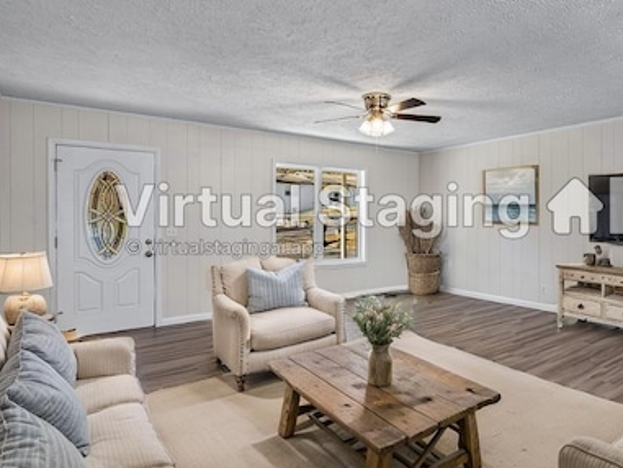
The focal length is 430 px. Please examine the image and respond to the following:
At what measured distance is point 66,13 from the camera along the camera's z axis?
97.8 inches

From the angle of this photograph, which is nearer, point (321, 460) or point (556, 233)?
point (321, 460)

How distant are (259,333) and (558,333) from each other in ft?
10.4

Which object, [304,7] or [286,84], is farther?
[286,84]

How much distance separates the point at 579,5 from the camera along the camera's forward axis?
1980 mm

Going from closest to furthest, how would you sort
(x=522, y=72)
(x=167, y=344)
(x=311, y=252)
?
(x=522, y=72) → (x=167, y=344) → (x=311, y=252)

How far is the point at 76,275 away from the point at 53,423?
11.5ft

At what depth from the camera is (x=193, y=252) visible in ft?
17.4

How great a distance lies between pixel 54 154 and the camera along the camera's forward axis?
15.1 ft

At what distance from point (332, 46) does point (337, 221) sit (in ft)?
12.7

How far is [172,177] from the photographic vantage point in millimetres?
5102

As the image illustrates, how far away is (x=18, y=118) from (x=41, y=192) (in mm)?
703

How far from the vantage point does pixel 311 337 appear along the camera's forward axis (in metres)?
3.59

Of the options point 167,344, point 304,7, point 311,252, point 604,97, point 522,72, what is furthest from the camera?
point 311,252

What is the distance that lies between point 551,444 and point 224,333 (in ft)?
7.87

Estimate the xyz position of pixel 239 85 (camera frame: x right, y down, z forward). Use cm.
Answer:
(-56, -123, 364)

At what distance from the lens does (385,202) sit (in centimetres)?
676

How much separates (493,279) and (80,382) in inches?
200

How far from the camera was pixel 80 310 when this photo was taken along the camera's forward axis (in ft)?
15.7

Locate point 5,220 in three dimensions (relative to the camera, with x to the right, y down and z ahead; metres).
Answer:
(-2.76, -0.15, 4.48)

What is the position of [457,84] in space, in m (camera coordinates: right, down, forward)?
(1.20, -1.22, 3.33)

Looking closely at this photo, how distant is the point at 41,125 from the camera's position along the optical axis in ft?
14.9

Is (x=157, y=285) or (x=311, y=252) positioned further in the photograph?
(x=311, y=252)
